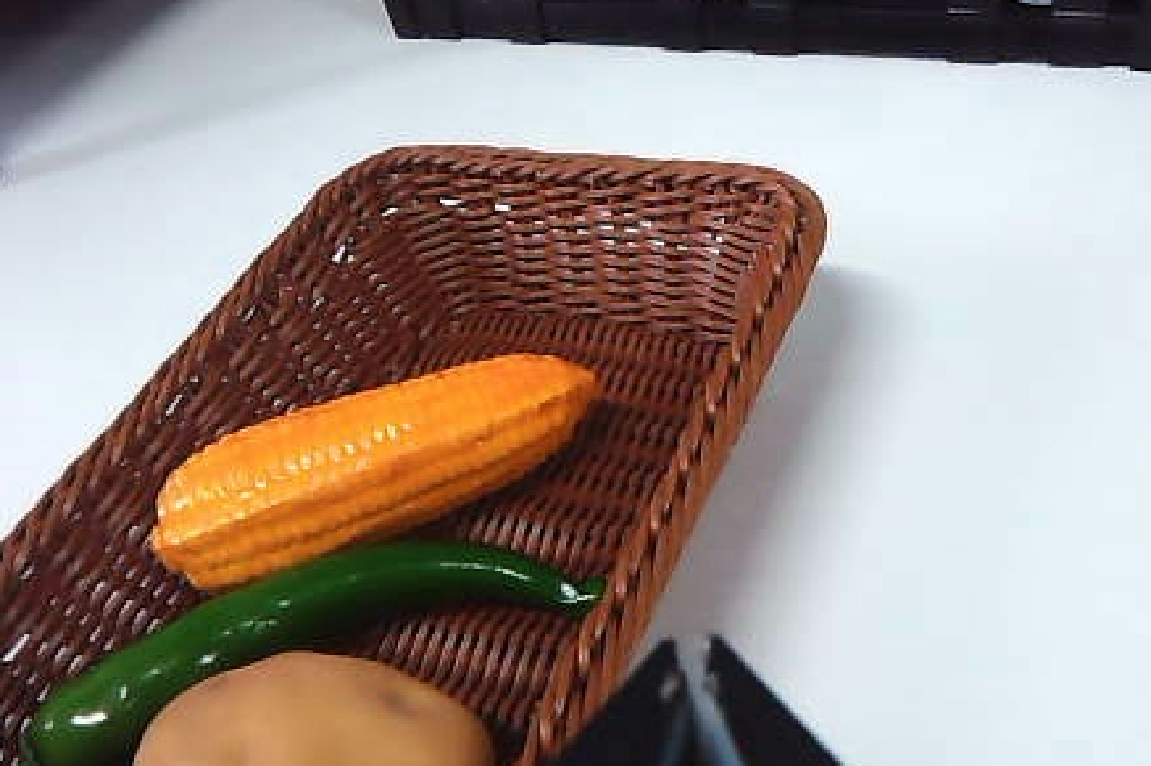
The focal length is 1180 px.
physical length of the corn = 13.7 cm.
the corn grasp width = 4.4 cm.
